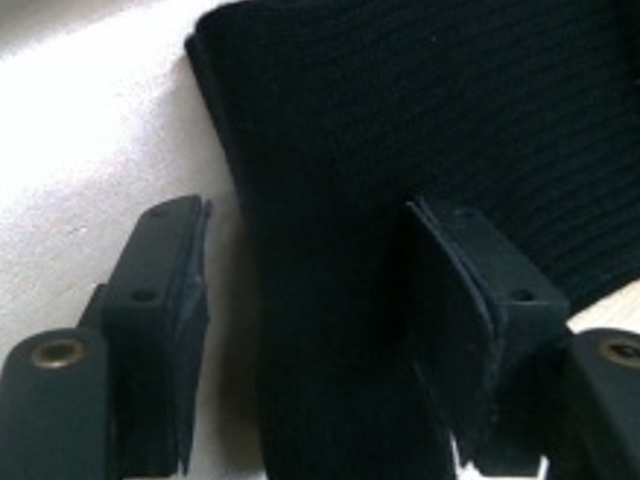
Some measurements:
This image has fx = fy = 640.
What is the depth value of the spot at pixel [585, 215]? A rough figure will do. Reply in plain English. The distance between the lens and the spot at pixel [585, 215] is 12 cm.
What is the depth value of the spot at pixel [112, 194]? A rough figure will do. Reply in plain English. The distance between the lens and the spot at pixel [112, 194] is 11 cm.
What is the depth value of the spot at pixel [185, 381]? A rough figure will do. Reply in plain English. The distance between the lens and the spot at pixel [185, 381] is 8 cm.
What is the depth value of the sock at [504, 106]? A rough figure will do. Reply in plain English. The distance between the lens and the sock at [504, 106] is 11 cm.
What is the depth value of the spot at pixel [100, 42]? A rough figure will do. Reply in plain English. The distance between the lens and the spot at pixel [100, 42] is 11 cm.
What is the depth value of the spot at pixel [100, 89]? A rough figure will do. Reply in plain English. The distance between the lens and the spot at pixel [100, 89] is 11 cm.
